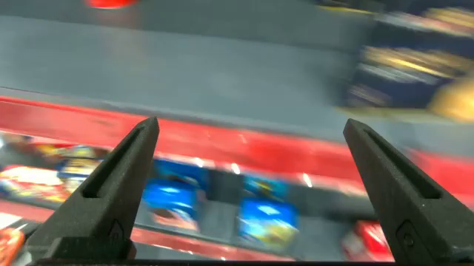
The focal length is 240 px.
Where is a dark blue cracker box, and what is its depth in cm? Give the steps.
Pixel: (269, 218)
Endpoints: (240, 220), (296, 228)
Apparent size = sqrt((296 - 240)^2 + (228 - 220)^2) = 57 px
Real size ≈ 10.3 cm
Distance = focal length * real size / apparent size = 240 * 10.3 / 57 = 43.4 cm
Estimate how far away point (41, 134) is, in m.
0.252
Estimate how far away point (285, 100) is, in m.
0.234
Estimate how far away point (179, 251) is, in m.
0.550
